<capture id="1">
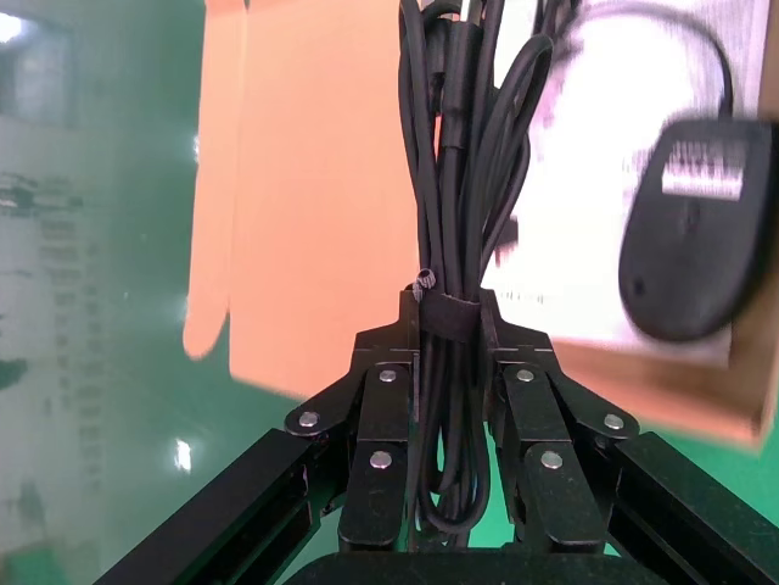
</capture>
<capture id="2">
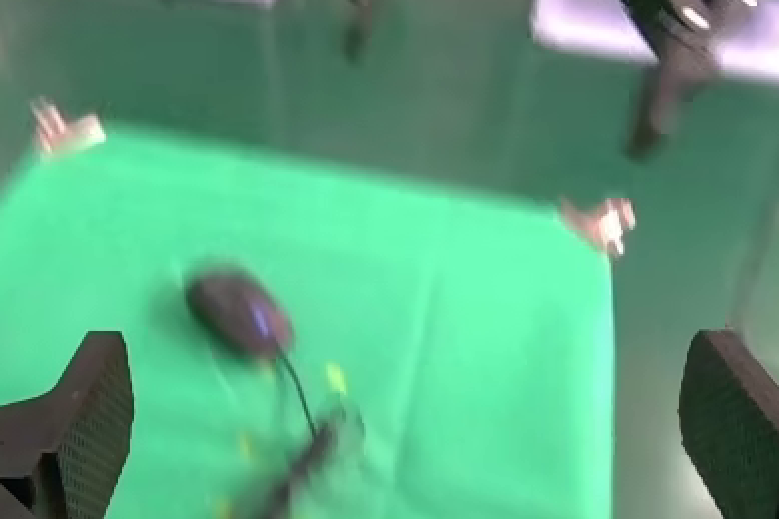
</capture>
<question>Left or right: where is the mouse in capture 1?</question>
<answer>right</answer>
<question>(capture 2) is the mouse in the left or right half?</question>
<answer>left</answer>
